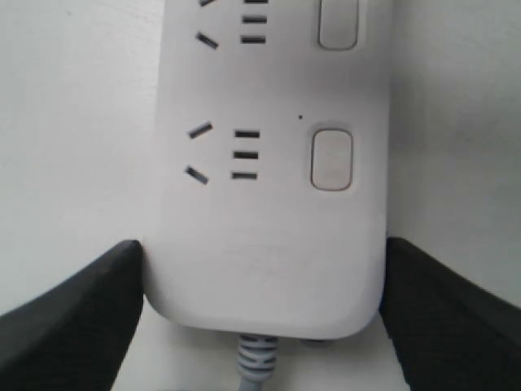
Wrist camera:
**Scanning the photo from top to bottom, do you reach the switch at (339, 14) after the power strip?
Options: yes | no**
no

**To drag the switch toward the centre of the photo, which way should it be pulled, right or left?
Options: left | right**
left

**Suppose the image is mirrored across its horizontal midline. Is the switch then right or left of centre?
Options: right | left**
right

